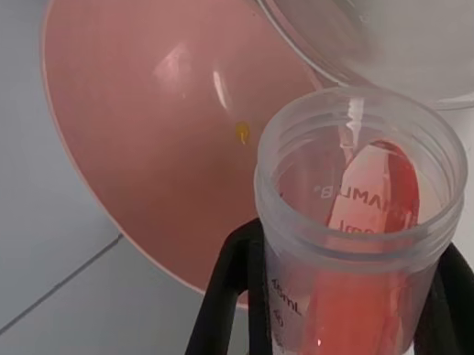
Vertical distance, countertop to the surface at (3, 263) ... 4 inches
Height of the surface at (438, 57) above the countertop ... 0 inches
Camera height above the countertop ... 9 inches
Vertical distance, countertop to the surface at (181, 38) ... 1 inch
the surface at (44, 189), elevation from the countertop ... 2 inches
